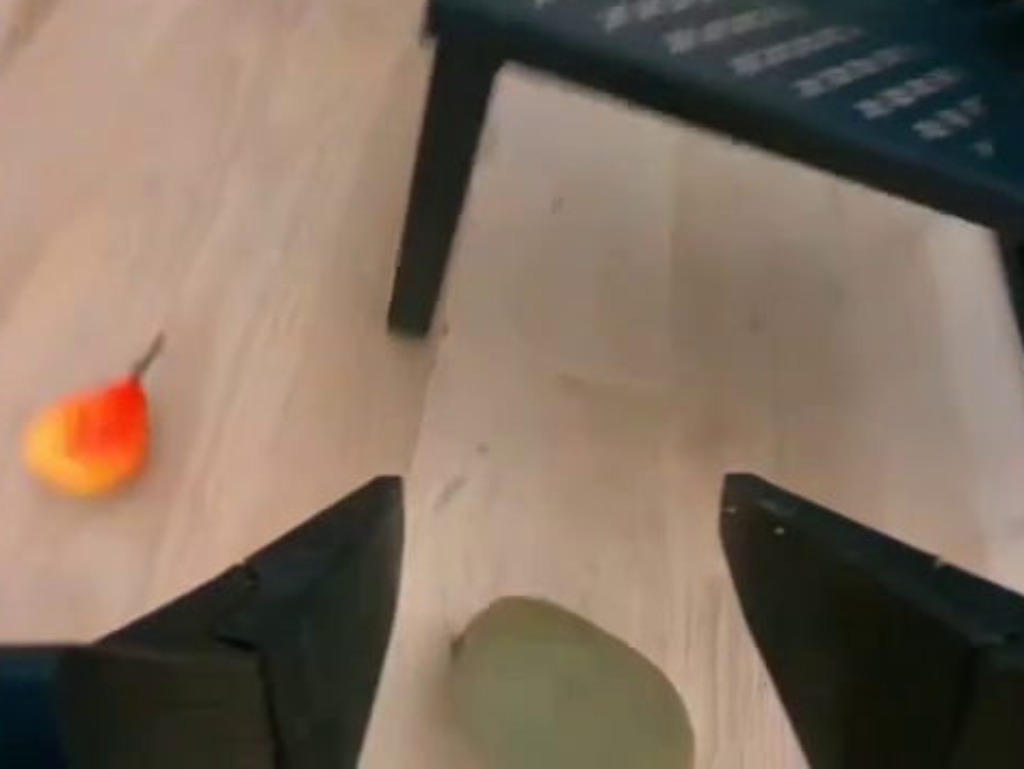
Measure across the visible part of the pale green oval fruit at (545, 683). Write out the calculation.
Actual size ≈ 5.9 cm
Edges: (451, 683), (670, 683)
Size in pixels = 670 − 451 = 219 px
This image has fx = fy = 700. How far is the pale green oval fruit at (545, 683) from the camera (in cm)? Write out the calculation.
Depth = focal length × actual size ÷ size in pixels = 700 × 5.9 ÷ 219 = 18.9 cm
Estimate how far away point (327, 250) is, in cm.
26.9
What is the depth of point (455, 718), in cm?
20.5
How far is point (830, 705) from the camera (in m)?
0.08
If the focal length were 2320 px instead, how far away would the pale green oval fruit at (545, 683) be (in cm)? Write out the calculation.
Depth = focal length × actual size ÷ size in pixels = 2320 × 5.9 ÷ 219 = 62.5 cm
